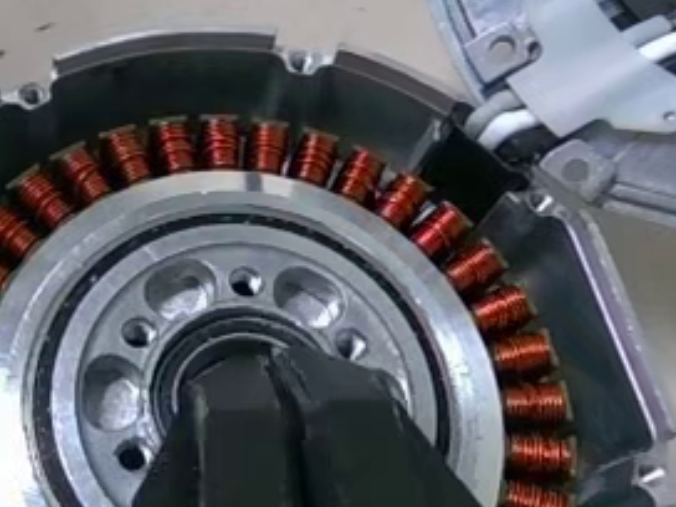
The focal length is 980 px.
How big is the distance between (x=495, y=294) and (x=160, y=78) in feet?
0.156

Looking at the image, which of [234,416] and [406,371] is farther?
[406,371]

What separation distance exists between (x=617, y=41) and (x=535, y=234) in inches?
0.92

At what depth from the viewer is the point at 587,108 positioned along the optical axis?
119mm

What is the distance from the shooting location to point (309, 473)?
0.244 feet

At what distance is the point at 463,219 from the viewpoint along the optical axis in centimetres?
12.4

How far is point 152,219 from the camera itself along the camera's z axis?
0.111 m

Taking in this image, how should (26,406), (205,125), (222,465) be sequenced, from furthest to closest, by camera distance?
(205,125) → (26,406) → (222,465)

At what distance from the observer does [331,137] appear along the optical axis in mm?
123

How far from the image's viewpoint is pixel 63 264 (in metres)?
0.106

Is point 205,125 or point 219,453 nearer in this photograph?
point 219,453

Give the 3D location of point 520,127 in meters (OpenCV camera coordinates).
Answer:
(0.021, -0.014, 0.120)

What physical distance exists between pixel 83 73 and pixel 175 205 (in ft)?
0.061

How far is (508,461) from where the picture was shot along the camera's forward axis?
0.377 feet

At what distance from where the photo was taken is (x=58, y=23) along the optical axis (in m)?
0.143

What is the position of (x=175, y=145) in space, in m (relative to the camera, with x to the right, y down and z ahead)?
(-0.019, -0.013, 0.116)

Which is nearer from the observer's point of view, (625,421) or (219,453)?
(219,453)

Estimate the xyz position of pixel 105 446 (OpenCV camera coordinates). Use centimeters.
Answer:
(-2.4, 2.0, 9.9)

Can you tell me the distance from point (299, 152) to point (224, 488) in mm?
59

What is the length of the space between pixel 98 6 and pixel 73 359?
0.066 metres

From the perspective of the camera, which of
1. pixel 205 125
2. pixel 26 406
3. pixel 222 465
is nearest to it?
pixel 222 465

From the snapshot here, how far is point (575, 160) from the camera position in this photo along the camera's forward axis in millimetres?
119
